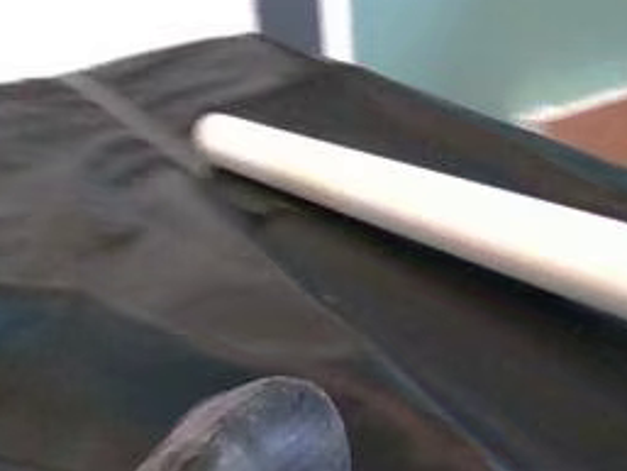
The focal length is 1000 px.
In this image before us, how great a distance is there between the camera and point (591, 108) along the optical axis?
0.982m

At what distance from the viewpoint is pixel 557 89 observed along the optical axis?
0.973 metres

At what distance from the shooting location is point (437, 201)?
350 millimetres

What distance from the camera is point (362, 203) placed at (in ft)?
1.244

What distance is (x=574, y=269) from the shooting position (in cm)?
30.6
